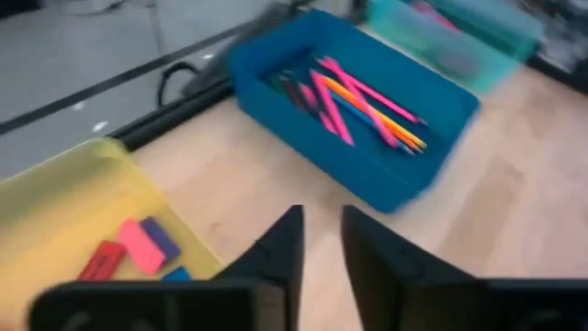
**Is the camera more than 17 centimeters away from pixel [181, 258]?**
yes

